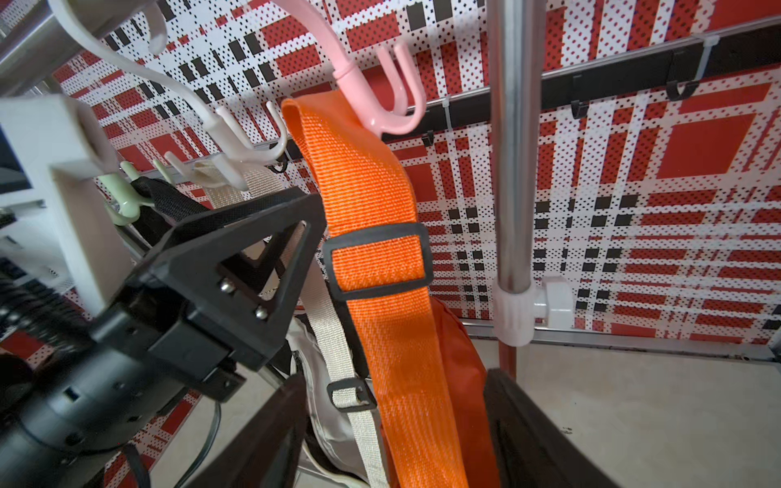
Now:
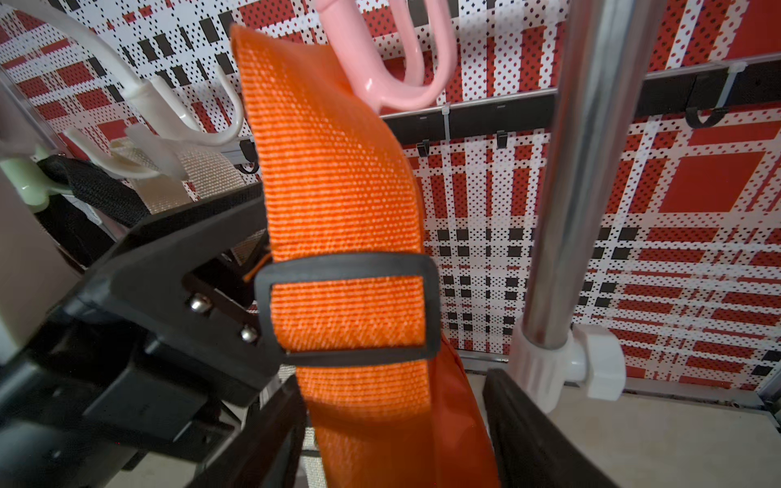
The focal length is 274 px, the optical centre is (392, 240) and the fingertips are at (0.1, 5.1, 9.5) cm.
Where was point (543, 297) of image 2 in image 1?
[508, 252]
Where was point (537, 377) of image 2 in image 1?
[510, 317]
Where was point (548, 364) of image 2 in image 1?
[515, 305]
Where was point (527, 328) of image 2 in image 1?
[501, 280]
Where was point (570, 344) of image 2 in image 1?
[533, 288]
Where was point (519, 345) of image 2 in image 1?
[496, 294]
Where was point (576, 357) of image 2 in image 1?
[538, 299]
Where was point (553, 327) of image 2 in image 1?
[516, 275]
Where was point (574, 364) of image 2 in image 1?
[538, 305]
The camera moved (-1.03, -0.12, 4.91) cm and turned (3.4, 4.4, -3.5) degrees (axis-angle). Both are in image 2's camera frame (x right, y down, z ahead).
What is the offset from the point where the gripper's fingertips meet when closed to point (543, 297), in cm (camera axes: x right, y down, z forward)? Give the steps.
Match in image 1: (508, 252)
Lens distortion: small
Corrected for the turn = (508, 252) rotated by (-3.4, -4.4, 3.5) degrees = (483, 274)
Shift in x = 483 - 543 = -60 px
Pixels from centre = 483 - 392 = 91 px
Depth = (focal length × move right - pixels from centre × move ahead) / shift = (274 × (-1.03) - 91 × 4.91) / (-60) = (-282.22 - 446.81) / (-60) = -729.03 / (-60) = 12.2 cm
Right of the camera = (x - centre x) × depth / focal length = (543 - 392) × 12.2 / 274 = 6.7 cm
Down from the camera = (y - centre y) × depth / focal length = (297 - 240) × 12.2 / 274 = 2.5 cm
From the fingertips = (right, down, depth) - fingertips = (6.7, 2.5, 12.2) - (0.1, 5.1, 9.5) = (6.6, -2.6, 2.7) cm
If I closed now, would that point be between the fingertips? no
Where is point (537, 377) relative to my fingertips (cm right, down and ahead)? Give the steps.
Match in image 1: (510, 317)
Lens distortion: small
Corrected for the turn = (510, 317) rotated by (-3.4, -4.4, 3.5) degrees = (482, 339)
Shift in x = 482 - 537 = -55 px
Pixels from centre = 482 - 392 = 90 px
Depth = (focal length × move right - pixels from centre × move ahead) / shift = (274 × (-1.03) - 90 × 4.91) / (-55) = (-282.22 - 441.9) / (-55) = -724.12 / (-55) = 13.2 cm
Right of the camera ≈ 7.0 cm
Down from the camera ≈ 6.2 cm
From the fingertips = (right, down, depth) - fingertips = (7.0, 6.2, 13.2) - (0.1, 5.1, 9.5) = (6.9, 1.1, 3.7) cm
If I closed now, would that point be between the fingertips? no
